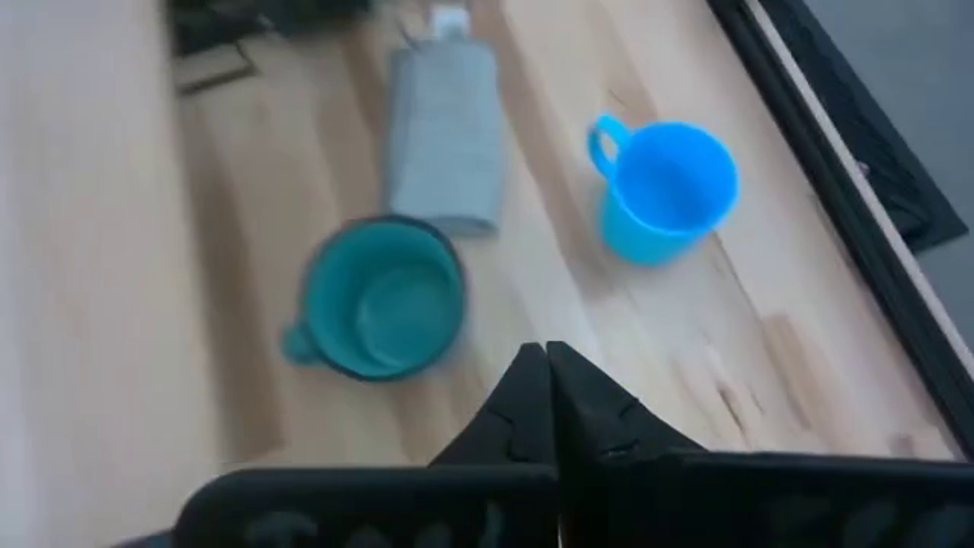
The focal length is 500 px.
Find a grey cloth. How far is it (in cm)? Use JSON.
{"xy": [445, 146], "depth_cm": 43.1}
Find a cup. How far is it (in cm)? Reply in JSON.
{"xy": [384, 297], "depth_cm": 41.3}
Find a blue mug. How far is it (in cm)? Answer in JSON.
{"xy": [671, 172], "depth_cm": 39.9}
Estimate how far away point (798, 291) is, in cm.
40.6
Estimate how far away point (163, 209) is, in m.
0.291
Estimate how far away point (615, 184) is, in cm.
34.4
